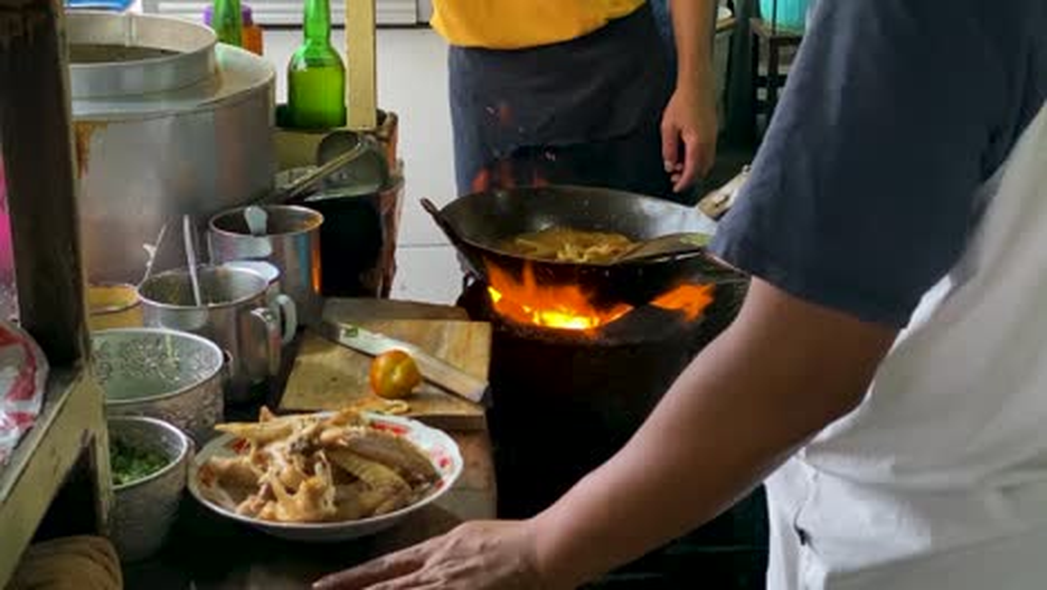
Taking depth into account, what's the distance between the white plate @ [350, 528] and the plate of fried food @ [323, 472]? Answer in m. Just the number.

0.07

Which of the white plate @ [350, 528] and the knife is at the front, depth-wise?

white plate

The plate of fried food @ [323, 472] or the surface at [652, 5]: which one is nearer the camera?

plate of fried food @ [323, 472]

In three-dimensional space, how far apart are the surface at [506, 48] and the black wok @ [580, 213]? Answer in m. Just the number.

0.38

